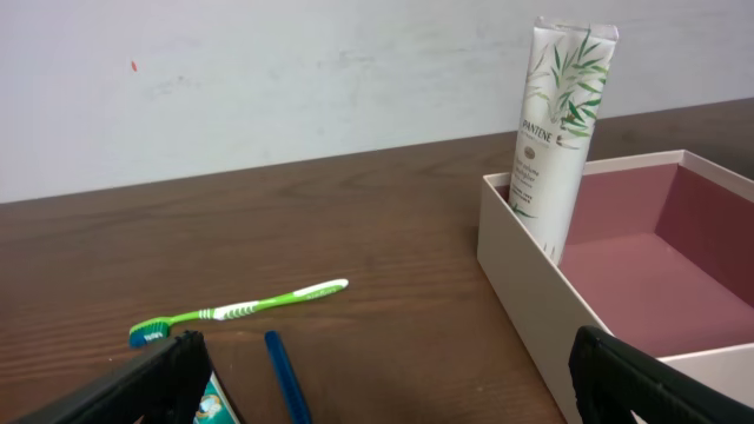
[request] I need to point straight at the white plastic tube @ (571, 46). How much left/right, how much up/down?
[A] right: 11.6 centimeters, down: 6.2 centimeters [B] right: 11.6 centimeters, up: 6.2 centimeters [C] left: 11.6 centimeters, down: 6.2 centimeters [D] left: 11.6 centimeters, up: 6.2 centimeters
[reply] B
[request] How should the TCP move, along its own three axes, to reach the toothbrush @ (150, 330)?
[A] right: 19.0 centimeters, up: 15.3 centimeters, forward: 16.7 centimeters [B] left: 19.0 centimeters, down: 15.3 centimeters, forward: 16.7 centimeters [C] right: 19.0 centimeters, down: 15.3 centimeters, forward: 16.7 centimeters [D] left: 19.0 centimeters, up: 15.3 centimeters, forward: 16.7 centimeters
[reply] B
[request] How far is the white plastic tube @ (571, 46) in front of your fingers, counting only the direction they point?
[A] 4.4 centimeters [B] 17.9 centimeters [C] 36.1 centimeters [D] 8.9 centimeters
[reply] B
